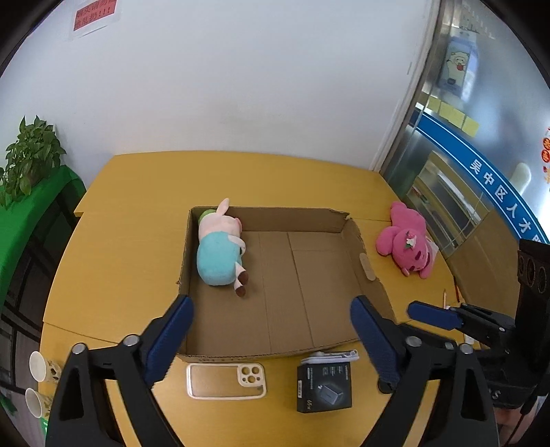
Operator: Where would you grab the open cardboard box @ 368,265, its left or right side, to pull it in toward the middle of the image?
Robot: Left.
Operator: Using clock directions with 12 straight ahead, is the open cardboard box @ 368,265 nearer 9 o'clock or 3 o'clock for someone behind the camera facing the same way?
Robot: 3 o'clock.
